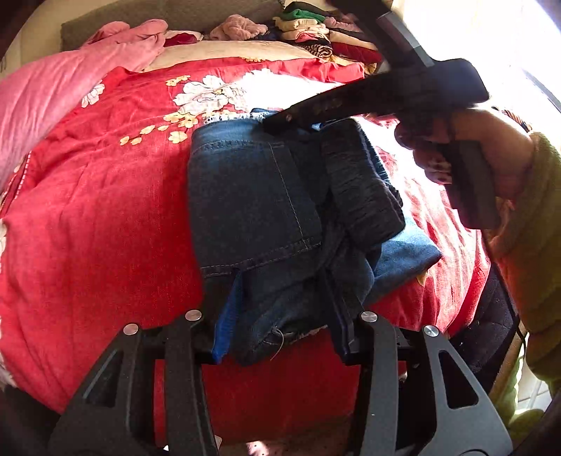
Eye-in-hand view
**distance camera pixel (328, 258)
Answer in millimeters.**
121 mm

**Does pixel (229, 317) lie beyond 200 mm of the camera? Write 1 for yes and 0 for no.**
0

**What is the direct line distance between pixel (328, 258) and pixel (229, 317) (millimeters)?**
64 mm

